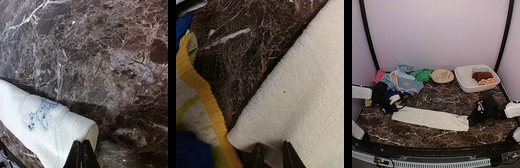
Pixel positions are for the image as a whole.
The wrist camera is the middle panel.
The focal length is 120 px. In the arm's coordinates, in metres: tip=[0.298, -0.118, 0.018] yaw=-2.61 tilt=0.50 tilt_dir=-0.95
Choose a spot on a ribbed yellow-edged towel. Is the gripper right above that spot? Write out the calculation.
Ribbed yellow-edged towel: at (198, 89)
Where the gripper would land: (273, 147)
Error right in the picture ≈ -0.063 m
Error up in the picture ≈ 0.050 m
Picture right, in the arm's axes = (cos(yaw), sin(yaw)) = (cos(-2.61), sin(-2.61)) = (-0.862, -0.507)
Picture up, in the arm's axes = (-sin(yaw), cos(yaw)) = (0.507, -0.862)
Move = error right × picture right + error up × picture up = -0.063 × (-0.862, -0.507) + 0.050 × (0.507, -0.862) = (0.080, -0.011) m
Target = tip + move = (0.298, -0.118) + (0.080, -0.011) = (0.378, -0.129) m
Distance to move = √(0.080² + (-0.011)²) = 0.081 m
Lined up (within 0.02 m)? 0.081 ≥ 0.02, so no
